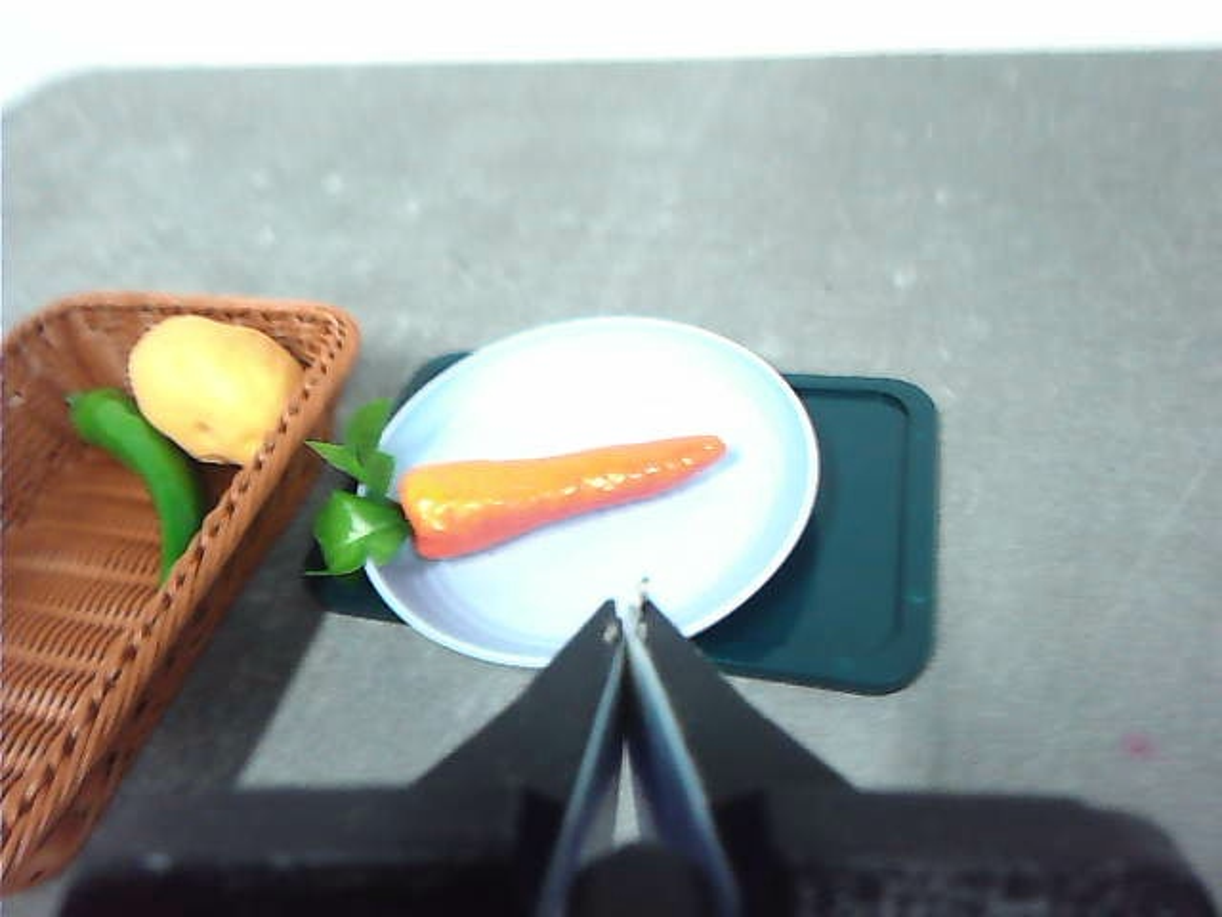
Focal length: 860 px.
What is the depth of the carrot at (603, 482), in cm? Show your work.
Real size ~ 12.9 cm
Edges: (406, 516), (710, 465)
Size in pixels = sqrt((710 - 406)**2 + (516 - 465)**2) = 308 px
Depth = focal length * real size / size in pixels = 860 * 12.9 / 308 = 36.0 cm
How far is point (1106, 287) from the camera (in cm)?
44.7
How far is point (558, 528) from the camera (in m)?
0.38
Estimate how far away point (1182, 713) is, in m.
0.30
